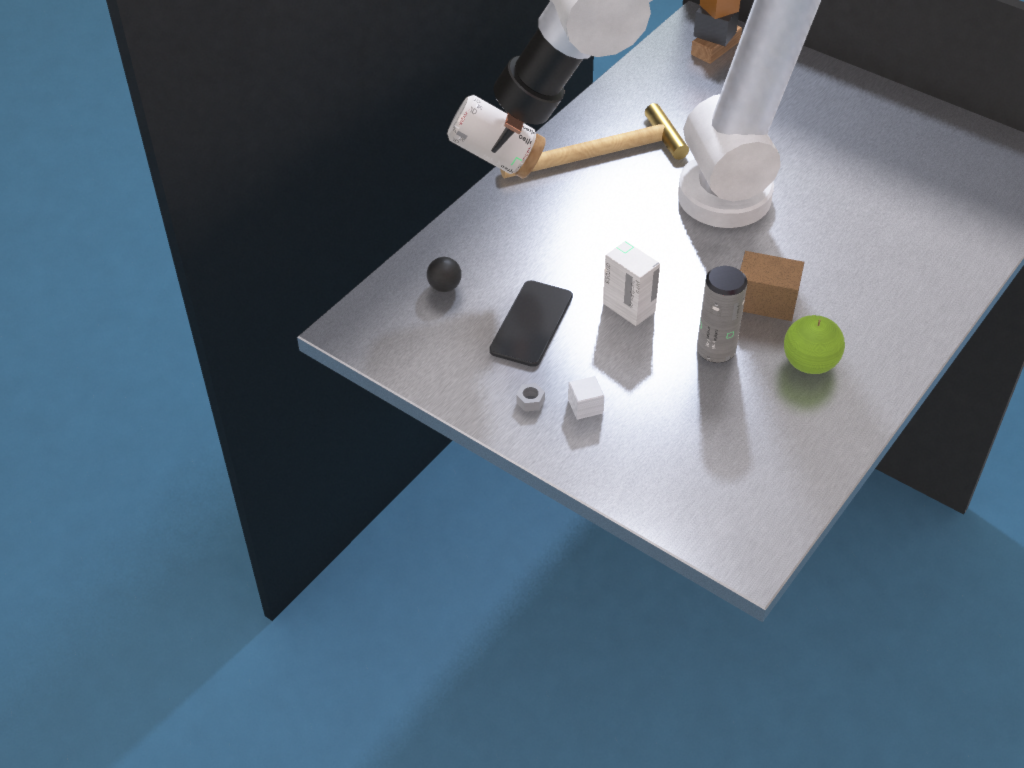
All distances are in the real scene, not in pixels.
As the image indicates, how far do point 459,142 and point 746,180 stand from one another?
1.375ft

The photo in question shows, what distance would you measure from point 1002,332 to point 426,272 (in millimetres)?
1100

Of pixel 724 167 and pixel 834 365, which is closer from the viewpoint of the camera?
pixel 834 365

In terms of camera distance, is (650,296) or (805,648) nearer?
(650,296)

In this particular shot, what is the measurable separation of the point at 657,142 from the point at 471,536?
3.131ft

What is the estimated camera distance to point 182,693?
8.363 feet

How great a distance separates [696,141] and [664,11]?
6.875ft

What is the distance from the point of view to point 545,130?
2191mm

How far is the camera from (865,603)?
2.665m

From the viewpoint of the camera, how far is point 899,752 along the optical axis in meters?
2.462

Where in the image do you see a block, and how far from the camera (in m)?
(586, 397), 1.777 m

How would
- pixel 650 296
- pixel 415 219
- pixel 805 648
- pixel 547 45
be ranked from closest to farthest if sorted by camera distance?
1. pixel 547 45
2. pixel 650 296
3. pixel 415 219
4. pixel 805 648

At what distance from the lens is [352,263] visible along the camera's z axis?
231.2cm

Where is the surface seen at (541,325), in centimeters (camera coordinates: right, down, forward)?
(4.0, -7.9, 190.1)

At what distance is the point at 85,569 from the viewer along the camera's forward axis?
272.9cm

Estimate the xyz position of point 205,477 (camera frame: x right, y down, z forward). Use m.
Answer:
(-0.627, 0.191, 2.877)

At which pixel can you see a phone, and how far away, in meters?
(531, 323), 1.903 meters

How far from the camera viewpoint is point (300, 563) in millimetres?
2635

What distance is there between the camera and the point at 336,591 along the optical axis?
2691mm
